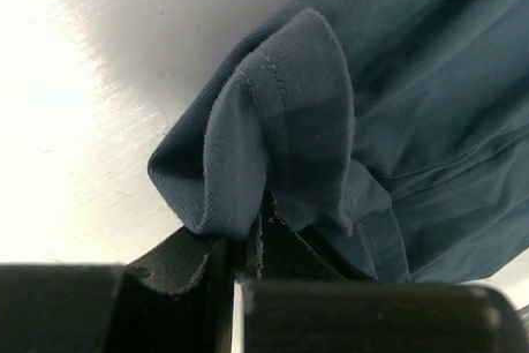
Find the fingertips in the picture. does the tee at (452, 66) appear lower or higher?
Higher
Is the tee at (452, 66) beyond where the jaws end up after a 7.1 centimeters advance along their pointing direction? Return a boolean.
False
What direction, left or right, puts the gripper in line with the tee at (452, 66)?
right
